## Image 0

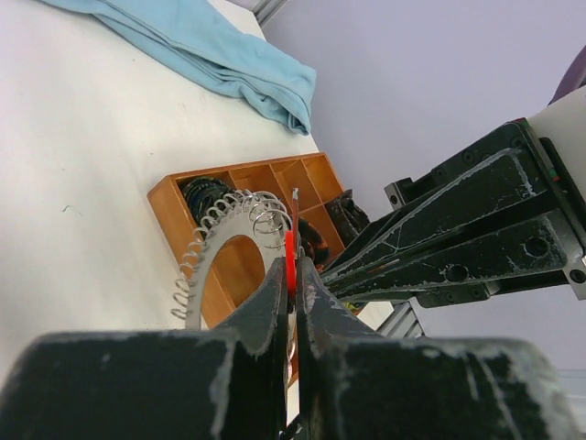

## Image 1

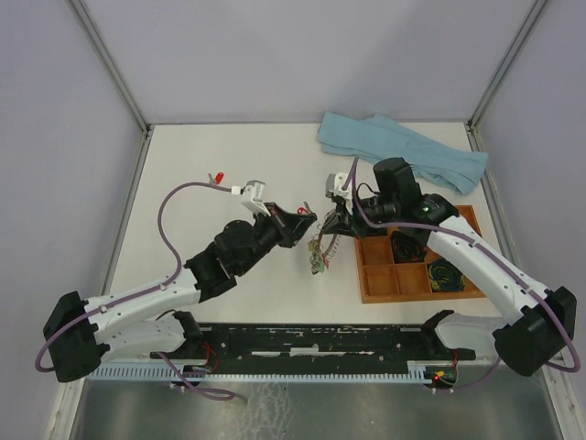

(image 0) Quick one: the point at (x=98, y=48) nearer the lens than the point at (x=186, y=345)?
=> No
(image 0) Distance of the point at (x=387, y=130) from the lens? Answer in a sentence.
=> The scene depth at the point at (x=387, y=130) is 715 mm.
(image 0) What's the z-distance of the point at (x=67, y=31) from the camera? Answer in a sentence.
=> The z-distance from the camera to the point at (x=67, y=31) is 410 mm.
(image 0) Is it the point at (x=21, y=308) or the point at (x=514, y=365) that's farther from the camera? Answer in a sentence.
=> Of the point at (x=21, y=308) and the point at (x=514, y=365), the one sitting further away is the point at (x=21, y=308).
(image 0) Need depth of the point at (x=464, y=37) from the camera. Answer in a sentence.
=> The point at (x=464, y=37) is at a depth of 612 mm.
